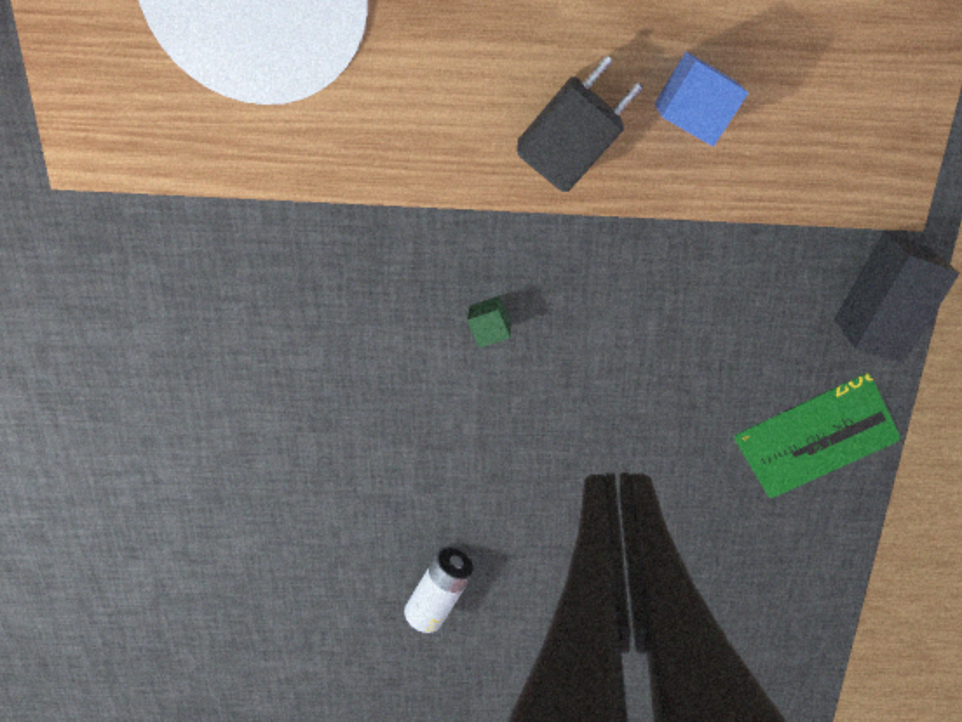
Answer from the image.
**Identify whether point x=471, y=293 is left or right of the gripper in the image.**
Left, I think.

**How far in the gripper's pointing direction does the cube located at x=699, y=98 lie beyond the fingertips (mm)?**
Around 262 millimetres forward.

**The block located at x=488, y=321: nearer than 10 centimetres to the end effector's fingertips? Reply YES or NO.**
NO

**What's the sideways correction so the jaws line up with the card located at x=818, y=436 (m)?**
0.146 metres to the right to line up with the card located at x=818, y=436.

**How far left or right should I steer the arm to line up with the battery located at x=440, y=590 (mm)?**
Probably 81 millimetres to the left.

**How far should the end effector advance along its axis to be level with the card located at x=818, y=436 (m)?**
I'd say 0.280 metres.

